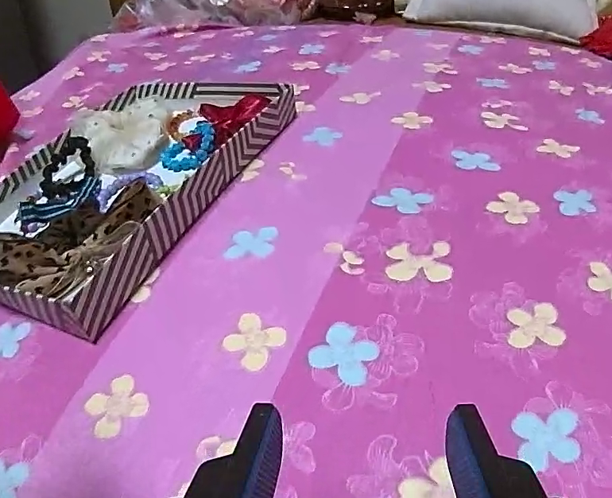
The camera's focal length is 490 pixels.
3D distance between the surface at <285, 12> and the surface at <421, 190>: 30 inches
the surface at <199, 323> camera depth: 11 inches
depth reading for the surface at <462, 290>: 11 inches
